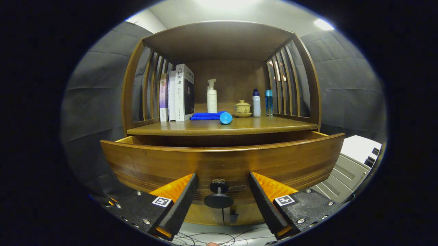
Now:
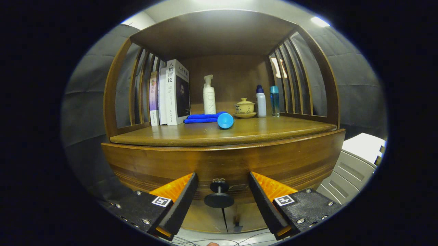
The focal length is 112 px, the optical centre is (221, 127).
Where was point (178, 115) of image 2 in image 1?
[185, 113]
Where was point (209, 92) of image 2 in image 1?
[212, 93]
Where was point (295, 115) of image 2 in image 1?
[285, 116]
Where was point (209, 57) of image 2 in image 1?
[213, 61]
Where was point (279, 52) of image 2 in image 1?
[275, 58]
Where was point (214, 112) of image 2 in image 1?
[216, 111]
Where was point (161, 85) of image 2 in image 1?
[170, 86]
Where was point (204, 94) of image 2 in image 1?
[208, 95]
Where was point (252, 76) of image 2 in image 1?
[250, 79]
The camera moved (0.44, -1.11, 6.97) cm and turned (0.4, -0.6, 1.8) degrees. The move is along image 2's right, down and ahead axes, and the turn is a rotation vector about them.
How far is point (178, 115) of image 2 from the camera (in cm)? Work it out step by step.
Match in image 1: (185, 113)
Lens distortion: small
Without the rotation = (185, 113) rotated by (-0.4, 0.6, -1.8) degrees = (186, 115)
Disparity in x = 186 - 178 = 8 px, too small to triangulate
Estimated depth ≈ 36.0 cm
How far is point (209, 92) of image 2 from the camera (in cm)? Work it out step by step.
Match in image 1: (212, 93)
Lens distortion: too large to triangulate
Estimated depth ≈ 38.8 cm
